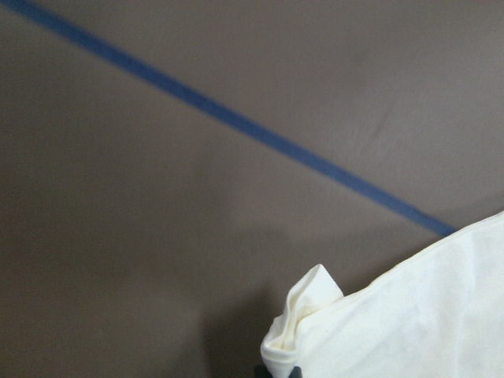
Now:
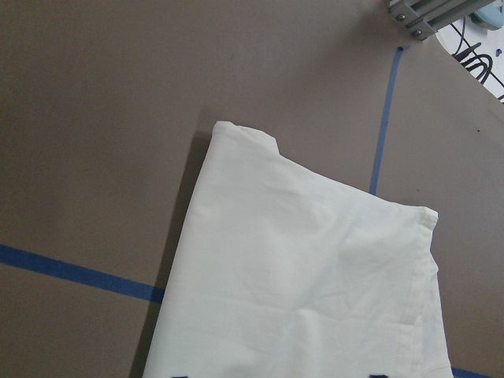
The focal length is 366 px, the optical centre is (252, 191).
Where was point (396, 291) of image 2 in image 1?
out of view
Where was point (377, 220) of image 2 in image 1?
out of view
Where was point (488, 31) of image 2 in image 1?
out of view
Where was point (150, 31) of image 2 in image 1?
out of view
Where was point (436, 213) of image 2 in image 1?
out of view
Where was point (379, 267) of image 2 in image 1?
out of view
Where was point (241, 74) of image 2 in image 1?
out of view
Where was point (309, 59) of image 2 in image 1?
out of view
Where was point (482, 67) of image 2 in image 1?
out of view
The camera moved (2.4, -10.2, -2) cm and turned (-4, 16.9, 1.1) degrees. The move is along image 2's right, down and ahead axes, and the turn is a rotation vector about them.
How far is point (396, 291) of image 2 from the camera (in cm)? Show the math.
In image 1: out of view, so can't triangulate
Estimated depth ≈ 38.4 cm
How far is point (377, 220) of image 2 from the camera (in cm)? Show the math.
In image 1: out of view, so can't triangulate
Estimated depth ≈ 38.3 cm
